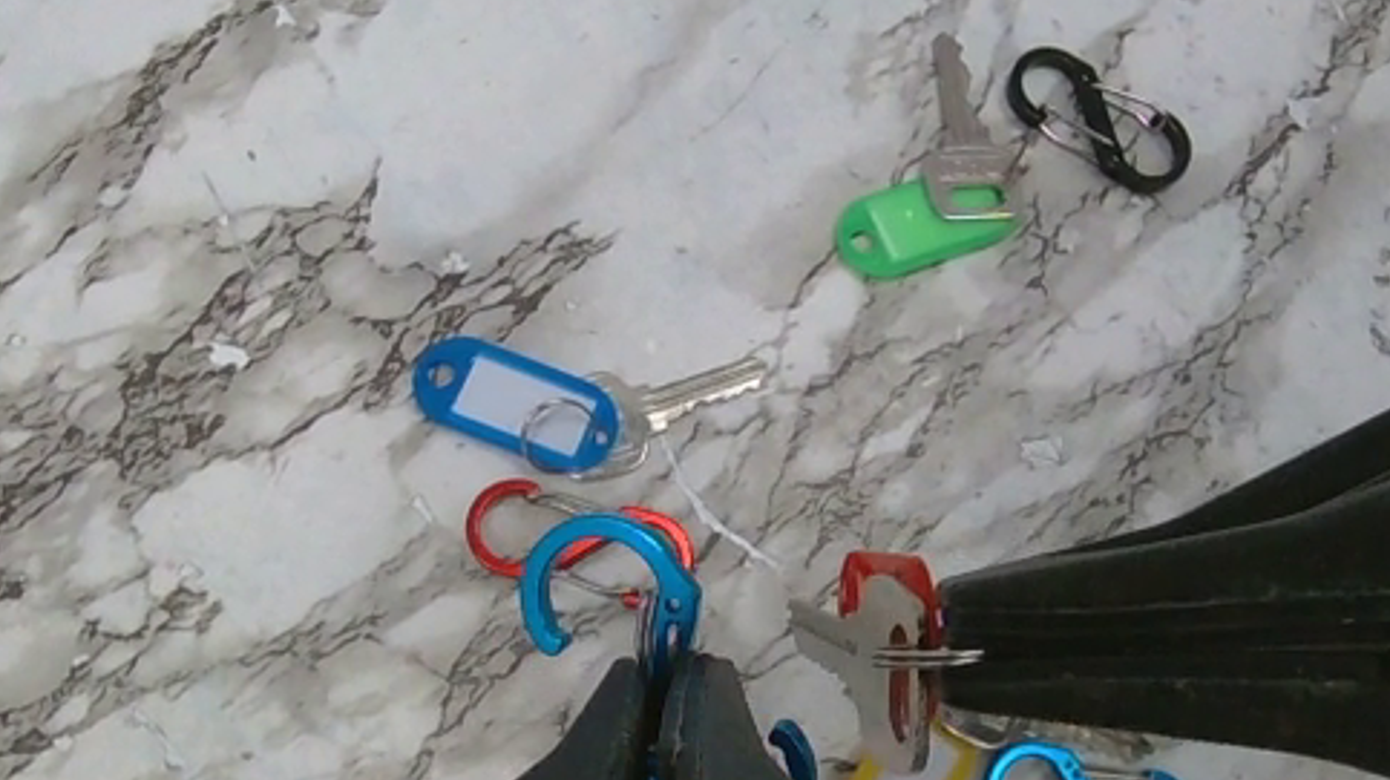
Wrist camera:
The blue-tagged key at x=476, y=387 stays where it is. Does the green-tagged key at x=893, y=234 need to be moved left or right to reach it? Answer in JSON.
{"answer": "left"}
Measured against the blue metal carabiner clip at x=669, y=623, does the green-tagged key at x=893, y=234 sit left or right in the frame? Answer in JSON.
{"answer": "right"}
is the blue metal carabiner clip down or up from the blue-tagged key at x=476, y=387 in the photo? one word answer
Answer in JSON.
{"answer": "down"}
In the image, to move the green-tagged key at x=893, y=234 to the blue-tagged key at x=476, y=387, is the direction down or up? Answer in JSON.
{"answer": "down"}
width of the blue-tagged key at x=476, y=387 less than 1.1 centimetres? Answer in JSON.
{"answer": false}
From the camera's point of view, does the green-tagged key at x=893, y=234 need to move closer or farther to get to the blue metal carabiner clip? Answer in JSON.
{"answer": "closer"}
